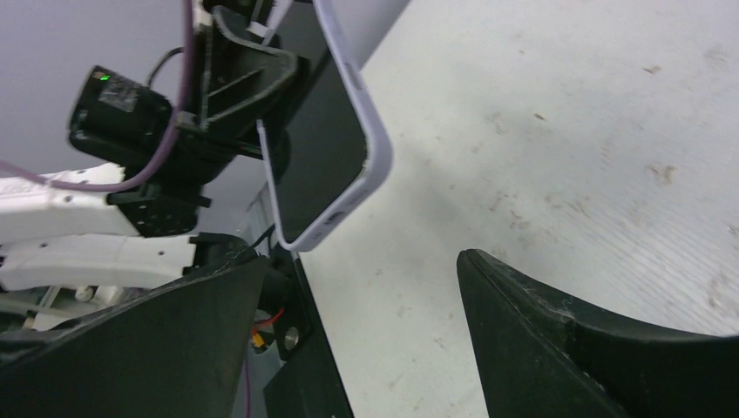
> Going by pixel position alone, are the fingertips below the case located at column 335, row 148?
Yes.
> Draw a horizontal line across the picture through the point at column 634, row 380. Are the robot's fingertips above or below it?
Above.
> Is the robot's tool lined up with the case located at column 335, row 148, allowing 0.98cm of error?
No.
